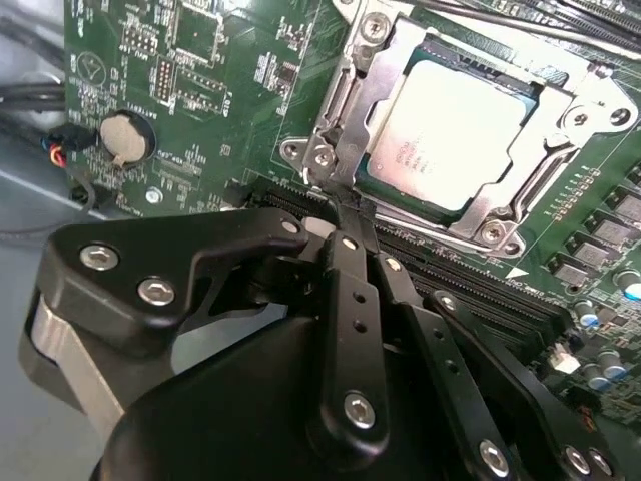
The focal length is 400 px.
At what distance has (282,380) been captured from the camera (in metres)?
0.07

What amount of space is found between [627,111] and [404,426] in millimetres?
122

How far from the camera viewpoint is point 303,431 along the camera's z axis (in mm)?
62

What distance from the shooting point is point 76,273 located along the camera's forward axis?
0.214 ft

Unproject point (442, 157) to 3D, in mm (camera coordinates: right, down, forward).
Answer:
(42, -28, 136)

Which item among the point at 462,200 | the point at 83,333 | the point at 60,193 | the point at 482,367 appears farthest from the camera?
the point at 60,193

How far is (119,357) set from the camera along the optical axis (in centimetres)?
6.7

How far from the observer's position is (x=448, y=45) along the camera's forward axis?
0.393ft

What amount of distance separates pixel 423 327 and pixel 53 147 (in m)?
0.15

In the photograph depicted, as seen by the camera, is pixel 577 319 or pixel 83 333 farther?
pixel 577 319

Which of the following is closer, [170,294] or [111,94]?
[170,294]

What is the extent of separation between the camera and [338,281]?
0.09 m

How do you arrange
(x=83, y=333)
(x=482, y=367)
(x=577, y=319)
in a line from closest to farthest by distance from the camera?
1. (x=83, y=333)
2. (x=482, y=367)
3. (x=577, y=319)

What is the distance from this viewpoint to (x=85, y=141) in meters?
0.17

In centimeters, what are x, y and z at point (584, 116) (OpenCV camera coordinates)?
(8.2, -3.8, 12.2)

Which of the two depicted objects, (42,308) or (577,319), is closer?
(42,308)

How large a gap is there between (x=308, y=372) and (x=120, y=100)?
141 millimetres

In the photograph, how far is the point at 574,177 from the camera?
0.14m

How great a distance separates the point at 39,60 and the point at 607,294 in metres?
0.26

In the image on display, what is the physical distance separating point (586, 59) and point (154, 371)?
141 millimetres

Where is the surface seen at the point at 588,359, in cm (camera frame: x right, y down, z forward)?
(12.1, 5.4, 17.6)

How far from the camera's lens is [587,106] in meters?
0.12

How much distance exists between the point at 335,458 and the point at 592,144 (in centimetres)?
13.1
